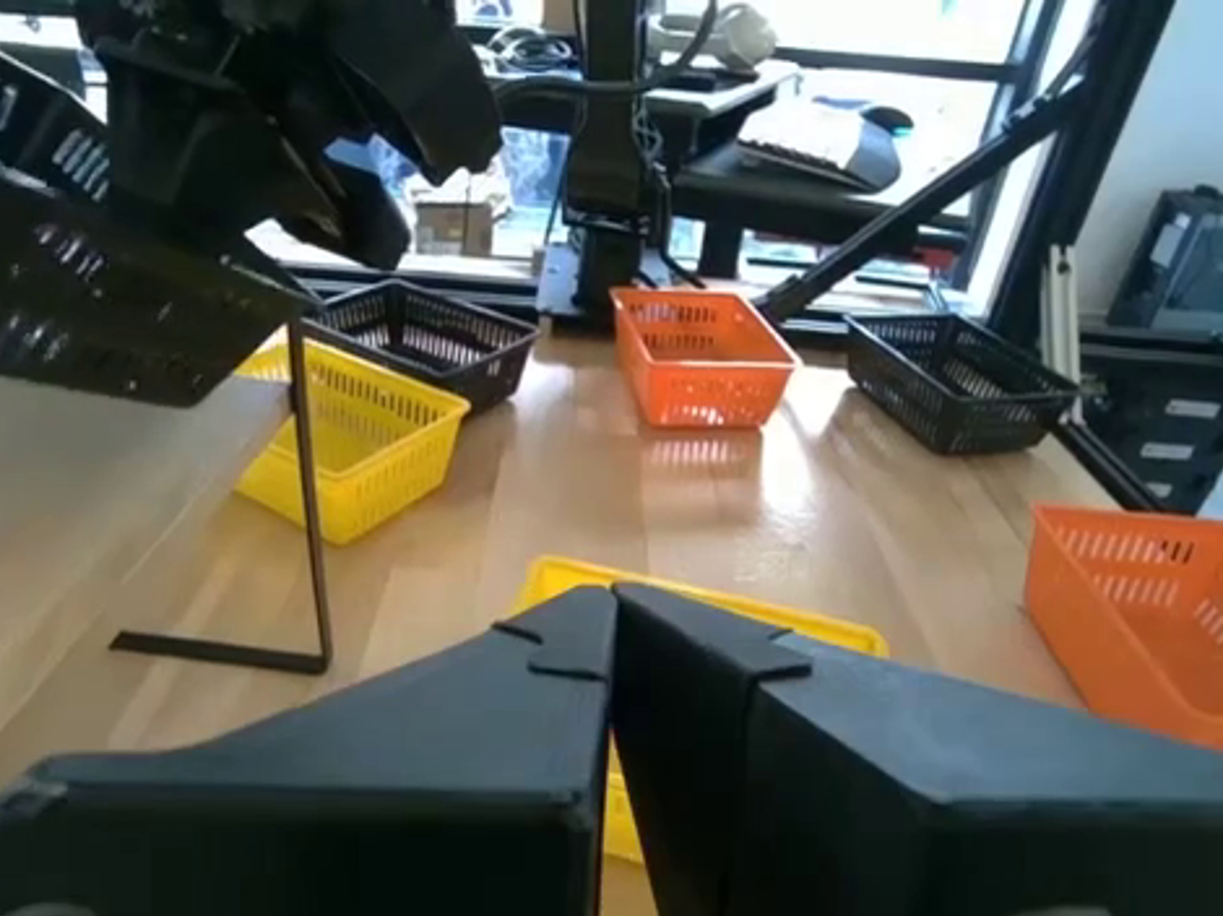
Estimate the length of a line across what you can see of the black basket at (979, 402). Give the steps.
Physical size ≈ 17.2 cm
Edge pixels: (850, 322), (1040, 440)
Apparent size = √((1040 − 850)² + (440 − 322)²) = 224 px
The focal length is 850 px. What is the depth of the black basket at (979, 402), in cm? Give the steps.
Depth = focal length × physical size ÷ apparent size = 850 × 17.2 ÷ 224 = 65.3 cm
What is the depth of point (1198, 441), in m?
0.821
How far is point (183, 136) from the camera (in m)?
0.265
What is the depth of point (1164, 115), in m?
3.116
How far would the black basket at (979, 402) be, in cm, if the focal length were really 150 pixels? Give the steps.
Depth = focal length × physical size ÷ apparent size = 150 × 17.2 ÷ 224 = 11.5 cm
